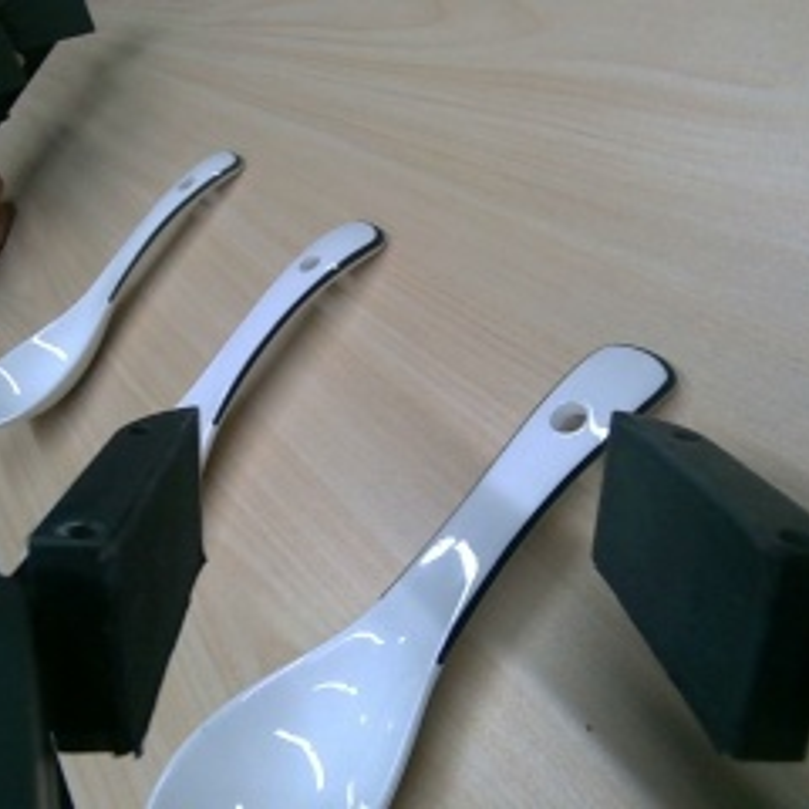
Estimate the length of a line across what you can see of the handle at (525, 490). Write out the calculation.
Actual size ≈ 6.4 cm
Endpoints: (420, 616), (641, 352)
Size in the image = √((641 − 420)² + (616 − 352)²) = 344 px
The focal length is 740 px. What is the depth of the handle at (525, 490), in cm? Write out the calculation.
Depth = focal length × actual size ÷ size in the image = 740 × 6.4 ÷ 344 = 13.8 cm
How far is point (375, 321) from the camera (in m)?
0.189
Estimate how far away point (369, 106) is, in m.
0.230
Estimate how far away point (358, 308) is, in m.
0.195
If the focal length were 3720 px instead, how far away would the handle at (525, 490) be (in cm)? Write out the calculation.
Depth = focal length × actual size ÷ size in the image = 3720 × 6.4 ÷ 344 = 69.2 cm
